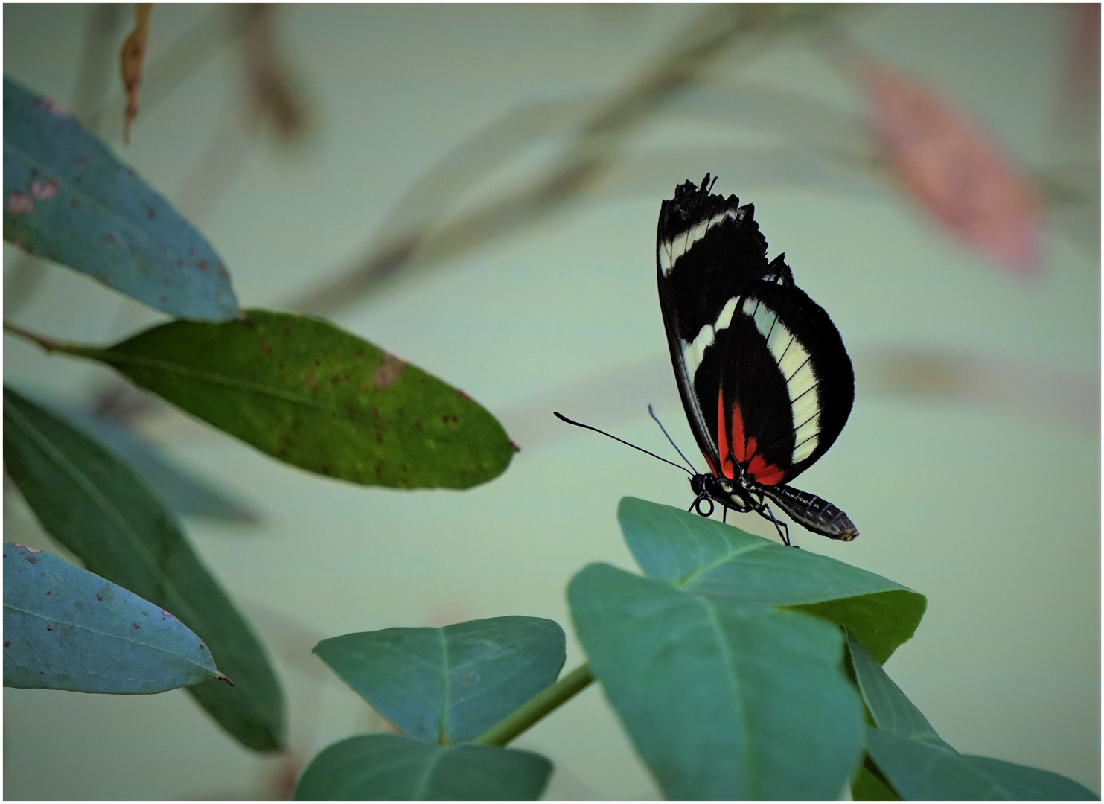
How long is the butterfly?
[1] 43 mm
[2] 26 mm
1
